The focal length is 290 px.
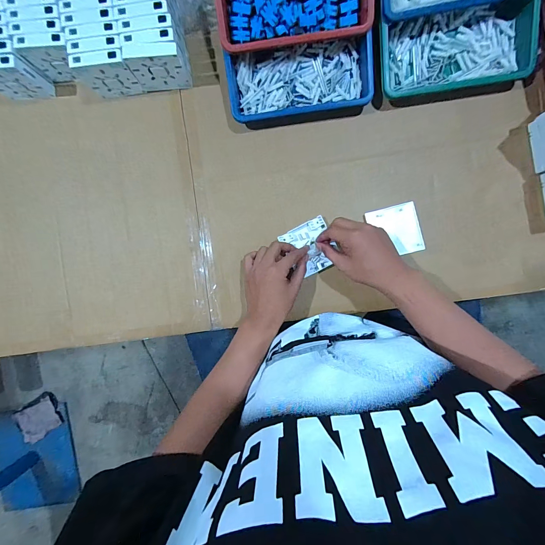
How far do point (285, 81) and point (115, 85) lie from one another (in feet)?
0.985

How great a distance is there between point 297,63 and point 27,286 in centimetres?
64.4

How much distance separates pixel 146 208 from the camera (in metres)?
0.564

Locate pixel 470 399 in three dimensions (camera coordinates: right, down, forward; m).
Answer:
(0.174, 0.111, 0.259)

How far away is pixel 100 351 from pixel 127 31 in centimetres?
124.5

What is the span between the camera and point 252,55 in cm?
50.4

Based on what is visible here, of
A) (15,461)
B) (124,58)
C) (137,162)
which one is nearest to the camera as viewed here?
(124,58)

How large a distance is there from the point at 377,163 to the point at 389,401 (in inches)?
16.23

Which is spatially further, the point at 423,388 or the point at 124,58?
the point at 124,58

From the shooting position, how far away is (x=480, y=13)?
0.477 m

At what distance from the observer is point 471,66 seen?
494 mm

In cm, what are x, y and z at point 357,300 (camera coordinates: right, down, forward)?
(15.1, 5.1, 52.5)

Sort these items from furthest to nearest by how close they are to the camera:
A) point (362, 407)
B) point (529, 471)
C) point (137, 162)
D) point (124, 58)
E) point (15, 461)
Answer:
point (15, 461), point (137, 162), point (124, 58), point (362, 407), point (529, 471)

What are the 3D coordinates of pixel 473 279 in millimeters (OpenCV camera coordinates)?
(348, 13, 511)

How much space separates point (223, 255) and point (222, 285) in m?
0.056

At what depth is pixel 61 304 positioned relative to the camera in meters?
0.563

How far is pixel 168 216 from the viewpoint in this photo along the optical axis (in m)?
0.556

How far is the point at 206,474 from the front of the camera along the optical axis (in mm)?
290

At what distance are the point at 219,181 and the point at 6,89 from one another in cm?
41.6

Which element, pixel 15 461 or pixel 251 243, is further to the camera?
pixel 15 461

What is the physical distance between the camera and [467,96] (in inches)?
20.21

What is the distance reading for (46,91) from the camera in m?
0.543

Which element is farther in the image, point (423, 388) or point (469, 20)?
point (469, 20)
